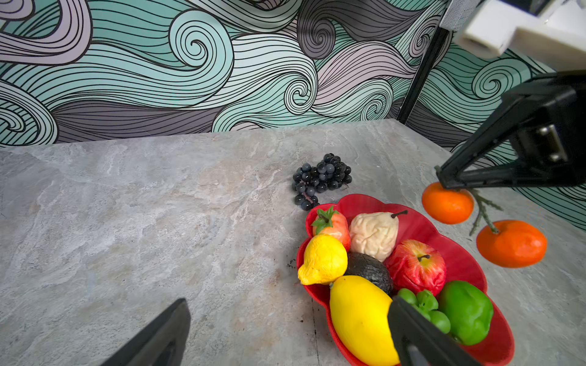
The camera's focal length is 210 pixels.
Forward distance along the approach axis, fingertips to the red scalloped fruit bowl at pixel (493, 352)?
=> 5.5 cm
Question for the scene: gripper goes 21 cm ahead in its facing direction — is the dark avocado at pixel (365, 267) still beyond it? Write 1 for yes and 0 for no.
=> 0
Camera distance of the lemon at pixel (324, 266)?
=> 22.9 cm
what correction lines the end effector up with the red scalloped fruit bowl at pixel (493, 352)? horizontal and vertical
=> 21.4 cm right and 15.4 cm down
How far sideways must you move the gripper to be aligned with the dark avocado at pixel (365, 267)?
=> 9.5 cm right
